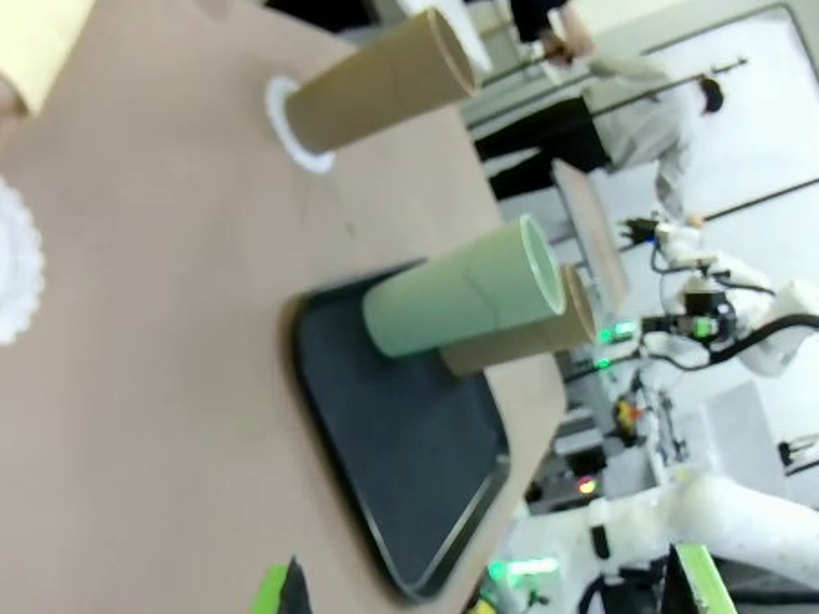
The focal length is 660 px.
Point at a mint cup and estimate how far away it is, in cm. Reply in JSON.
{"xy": [499, 285], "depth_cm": 51.4}
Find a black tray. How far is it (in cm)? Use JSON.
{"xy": [410, 431], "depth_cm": 58.3}
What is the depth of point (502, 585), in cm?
97.0
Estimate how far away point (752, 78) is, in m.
3.54
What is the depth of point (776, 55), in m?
3.46
